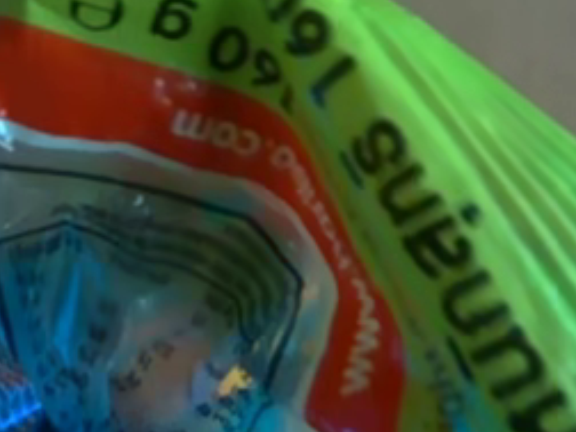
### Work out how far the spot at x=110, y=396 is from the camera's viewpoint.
Approximately 7.2 centimeters

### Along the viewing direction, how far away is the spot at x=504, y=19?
Approximately 24.0 centimeters

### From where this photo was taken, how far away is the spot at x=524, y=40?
Approximately 24.6 centimeters

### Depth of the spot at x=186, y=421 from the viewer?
Approximately 7.1 centimeters

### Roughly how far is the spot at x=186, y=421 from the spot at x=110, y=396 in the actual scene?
Approximately 0.8 centimeters

